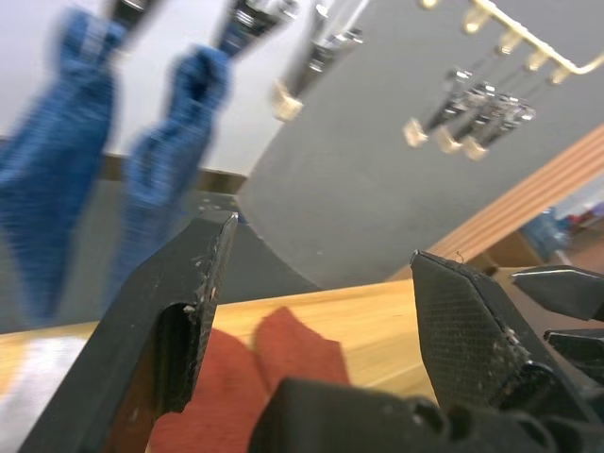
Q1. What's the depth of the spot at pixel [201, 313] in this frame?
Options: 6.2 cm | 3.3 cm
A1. 6.2 cm

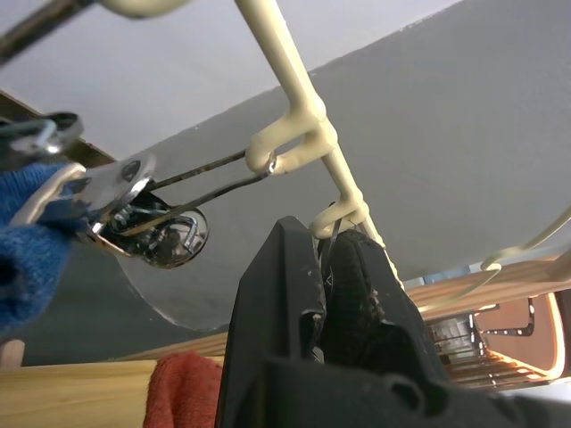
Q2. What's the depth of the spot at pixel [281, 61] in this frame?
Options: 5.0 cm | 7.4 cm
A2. 7.4 cm

